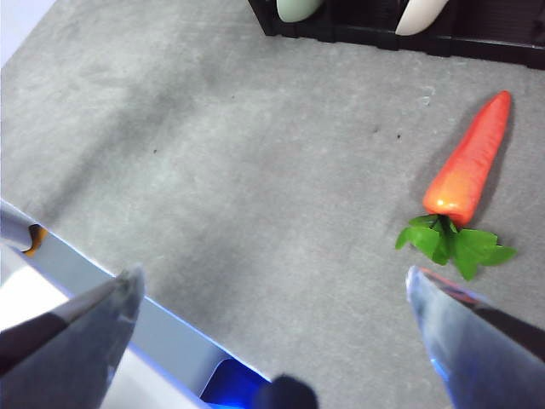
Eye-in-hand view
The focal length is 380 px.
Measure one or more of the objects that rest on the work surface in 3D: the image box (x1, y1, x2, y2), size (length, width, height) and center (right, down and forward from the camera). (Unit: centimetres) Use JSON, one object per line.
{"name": "orange toy carrot", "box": [396, 90, 516, 279], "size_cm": [16.8, 7.2, 4.9], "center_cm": [17.4, -2.3, 30.4]}

